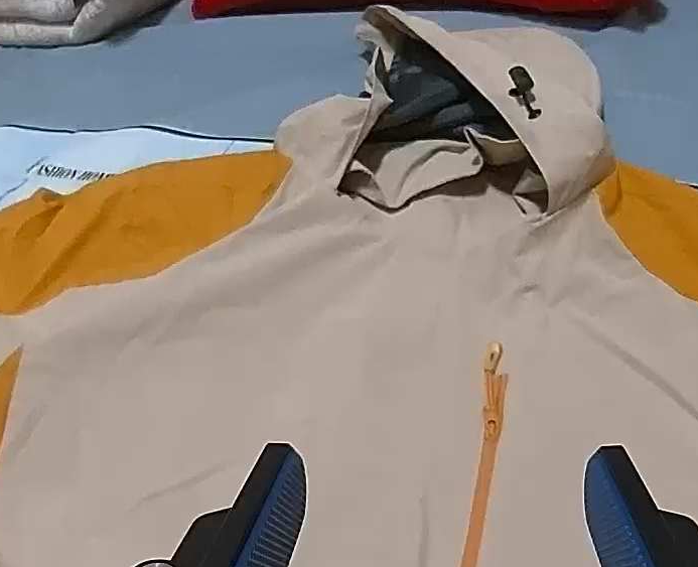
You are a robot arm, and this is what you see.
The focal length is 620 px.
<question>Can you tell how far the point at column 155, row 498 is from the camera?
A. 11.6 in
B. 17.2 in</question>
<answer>A. 11.6 in</answer>
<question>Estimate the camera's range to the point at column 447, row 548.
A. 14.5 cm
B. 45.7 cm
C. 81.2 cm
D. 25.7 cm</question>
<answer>D. 25.7 cm</answer>
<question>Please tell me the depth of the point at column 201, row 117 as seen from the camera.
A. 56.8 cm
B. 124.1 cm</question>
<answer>A. 56.8 cm</answer>
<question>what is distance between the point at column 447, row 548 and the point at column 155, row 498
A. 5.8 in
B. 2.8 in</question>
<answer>A. 5.8 in</answer>
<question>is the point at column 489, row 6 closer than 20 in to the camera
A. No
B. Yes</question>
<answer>A. No</answer>
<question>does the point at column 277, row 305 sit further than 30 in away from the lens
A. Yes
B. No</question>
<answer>B. No</answer>
